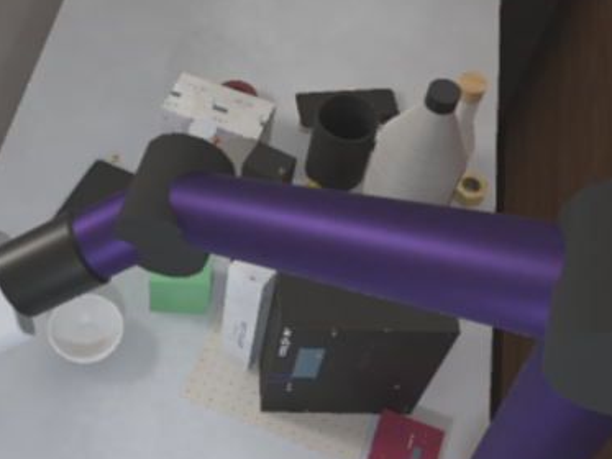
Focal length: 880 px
> Tell me the distance between the camera and the bowl at (86, 328).
(a) 543 mm (b) 1714 mm (c) 964 mm (d) 3045 mm
(c)
> Which of the two, the spot at (307, 392) or the nut at (473, 184), is further from the camera?
(a) the nut at (473, 184) (b) the spot at (307, 392)
(a)
> How far off is the spot at (325, 138) from whoever took this picture?
(a) 1626 mm (b) 1054 mm (c) 2508 mm
(b)
> From this vantage point, how far off is the spot at (414, 407)?
(a) 947 mm (b) 1615 mm
(a)
> How far apart are the spot at (325, 138) and the nut at (473, 184) in real space, point to point?
(a) 70 mm (b) 149 mm (c) 102 mm (d) 218 mm
(d)
> Could you estimate how far the spot at (102, 266) is from the camera?
(a) 905 mm (b) 1317 mm (c) 1917 mm (d) 622 mm
(d)
> the depth at the spot at (227, 141)?
(a) 969 mm (b) 639 mm
(a)
